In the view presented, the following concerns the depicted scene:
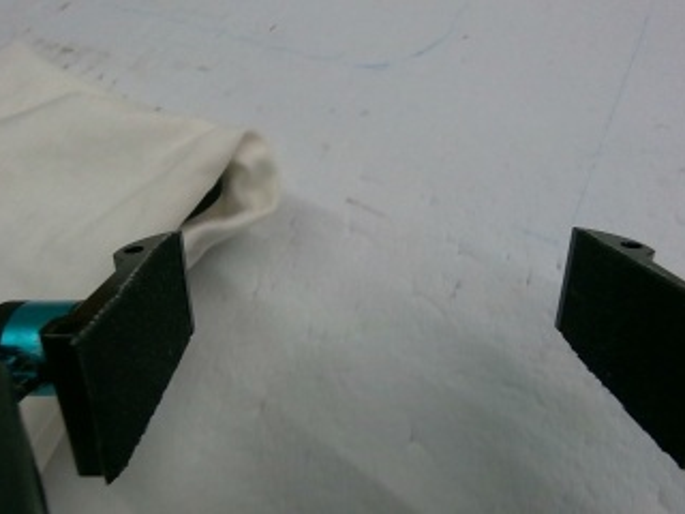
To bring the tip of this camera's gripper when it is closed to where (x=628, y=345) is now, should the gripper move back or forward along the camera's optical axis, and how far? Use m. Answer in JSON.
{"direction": "back", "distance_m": 0.032}

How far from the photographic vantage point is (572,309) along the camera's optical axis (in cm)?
9.5

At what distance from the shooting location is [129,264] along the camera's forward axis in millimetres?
78

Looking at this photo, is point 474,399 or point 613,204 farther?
point 613,204

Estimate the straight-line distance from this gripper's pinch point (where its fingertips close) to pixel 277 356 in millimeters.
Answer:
34

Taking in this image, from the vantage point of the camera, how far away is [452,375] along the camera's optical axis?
121 millimetres

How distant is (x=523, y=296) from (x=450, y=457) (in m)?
0.049

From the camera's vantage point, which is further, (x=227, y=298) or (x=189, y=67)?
(x=189, y=67)

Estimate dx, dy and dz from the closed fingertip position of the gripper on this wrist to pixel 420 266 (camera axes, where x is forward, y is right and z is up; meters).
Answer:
(0.027, 0.018, 0.006)

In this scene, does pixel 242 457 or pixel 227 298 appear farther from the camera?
pixel 227 298

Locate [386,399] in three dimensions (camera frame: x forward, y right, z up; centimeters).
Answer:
(11.9, 1.1, -3.6)

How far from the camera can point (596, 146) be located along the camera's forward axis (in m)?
0.159

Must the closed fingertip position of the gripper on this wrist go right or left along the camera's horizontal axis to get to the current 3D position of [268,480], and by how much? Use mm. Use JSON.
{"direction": "left", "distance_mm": 23}

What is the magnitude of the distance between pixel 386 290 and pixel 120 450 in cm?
8.5

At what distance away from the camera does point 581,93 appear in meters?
0.174

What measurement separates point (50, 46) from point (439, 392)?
244 millimetres

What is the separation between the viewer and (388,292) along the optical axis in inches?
5.34

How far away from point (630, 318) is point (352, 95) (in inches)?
5.34

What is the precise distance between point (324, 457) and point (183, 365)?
0.047m

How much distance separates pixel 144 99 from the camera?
194 millimetres

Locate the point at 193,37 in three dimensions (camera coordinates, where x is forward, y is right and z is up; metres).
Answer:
(0.217, -0.071, 0.104)

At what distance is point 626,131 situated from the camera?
0.162 meters

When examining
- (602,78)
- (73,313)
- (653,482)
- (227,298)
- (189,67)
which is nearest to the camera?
(73,313)

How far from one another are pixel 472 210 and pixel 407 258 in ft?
0.089

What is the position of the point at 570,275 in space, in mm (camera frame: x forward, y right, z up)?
(95, 46, -4)

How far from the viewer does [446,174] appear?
15.8 centimetres

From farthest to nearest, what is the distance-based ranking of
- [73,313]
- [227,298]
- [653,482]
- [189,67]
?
1. [189,67]
2. [227,298]
3. [653,482]
4. [73,313]
